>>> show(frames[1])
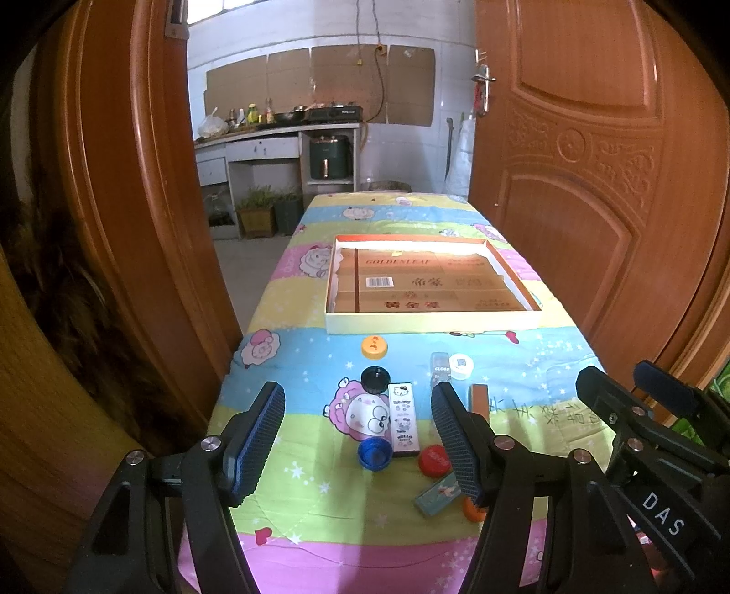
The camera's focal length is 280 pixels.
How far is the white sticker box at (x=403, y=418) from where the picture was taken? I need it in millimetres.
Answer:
251 millimetres
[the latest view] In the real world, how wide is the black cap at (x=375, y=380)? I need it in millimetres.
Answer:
31 millimetres
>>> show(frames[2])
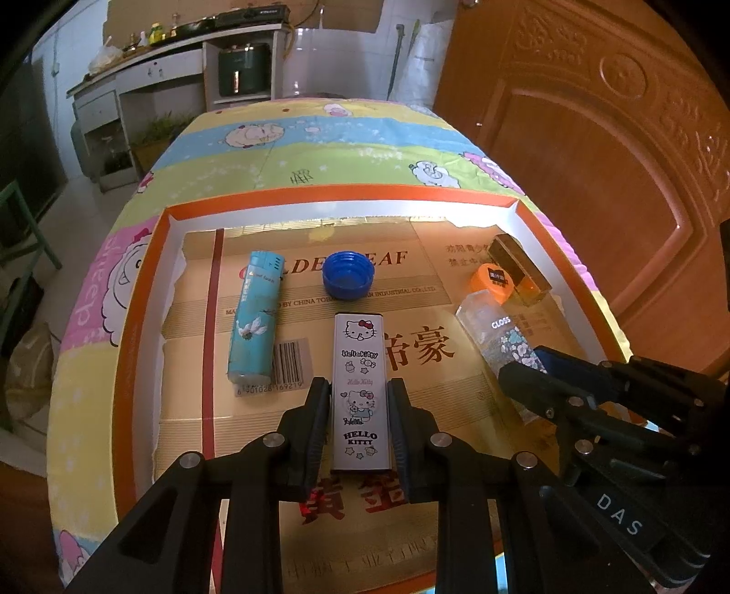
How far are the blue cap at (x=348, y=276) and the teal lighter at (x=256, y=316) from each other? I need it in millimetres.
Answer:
58 millimetres
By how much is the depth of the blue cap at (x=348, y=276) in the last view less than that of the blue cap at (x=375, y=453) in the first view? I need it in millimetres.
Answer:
59 millimetres
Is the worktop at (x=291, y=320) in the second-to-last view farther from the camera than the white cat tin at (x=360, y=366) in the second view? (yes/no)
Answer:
Yes
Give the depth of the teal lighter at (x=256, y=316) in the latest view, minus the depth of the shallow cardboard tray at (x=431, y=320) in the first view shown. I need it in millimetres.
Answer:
-200 millimetres
